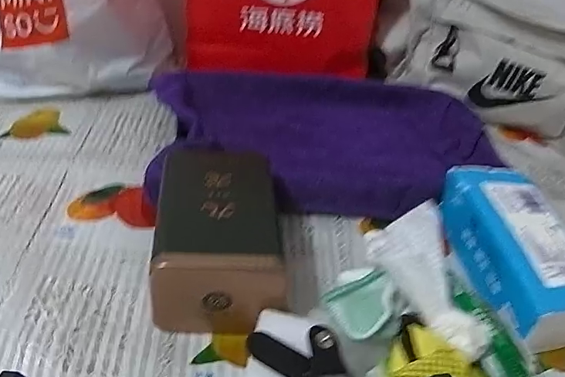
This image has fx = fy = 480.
Prompt: Horizontally speaking, does the white Miniso plastic bag at <60, 11> need to move left or right to be in the middle of the image?
Response: right

Prompt: On the image's horizontal axis, does the white Miniso plastic bag at <60, 11> fall left or right of the brown box at <218, 259>?
Response: left

Prompt: In the picture, would the brown box at <218, 259> be moved right or left to get to the grey Nike pouch?
Response: right

